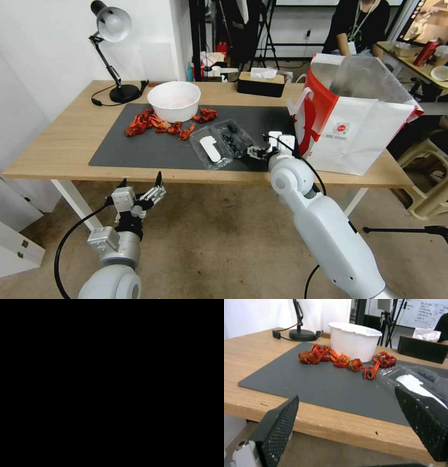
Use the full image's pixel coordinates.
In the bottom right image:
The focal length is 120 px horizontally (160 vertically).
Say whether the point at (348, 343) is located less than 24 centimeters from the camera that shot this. no
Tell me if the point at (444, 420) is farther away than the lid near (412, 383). no
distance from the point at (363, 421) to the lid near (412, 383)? roughly 19.7 centimeters
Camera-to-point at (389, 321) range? roughly 179.9 centimeters
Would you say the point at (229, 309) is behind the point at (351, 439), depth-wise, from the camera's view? yes
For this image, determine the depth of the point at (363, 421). roughly 22.3 centimeters
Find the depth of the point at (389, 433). roughly 20.8 centimeters
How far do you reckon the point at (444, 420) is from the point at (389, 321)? roughly 202.7 centimeters
